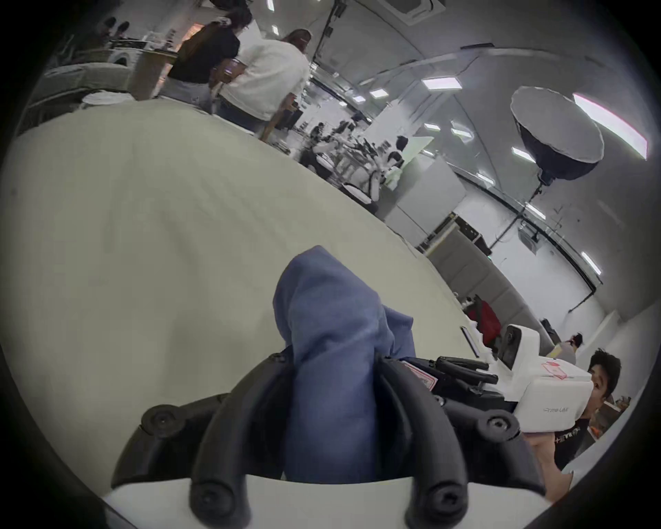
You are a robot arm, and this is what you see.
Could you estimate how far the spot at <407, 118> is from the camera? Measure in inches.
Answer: 177.0 in or so.
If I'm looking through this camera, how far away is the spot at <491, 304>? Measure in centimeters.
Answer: Depth: 90.9 cm.
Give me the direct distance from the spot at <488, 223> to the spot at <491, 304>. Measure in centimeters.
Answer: About 656.8 cm apart.
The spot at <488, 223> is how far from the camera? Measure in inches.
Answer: Maybe 210.2 in.
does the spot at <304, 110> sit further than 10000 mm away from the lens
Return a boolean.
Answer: False
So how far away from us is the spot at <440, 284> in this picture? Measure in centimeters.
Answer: It's roughly 103.4 cm from the lens.
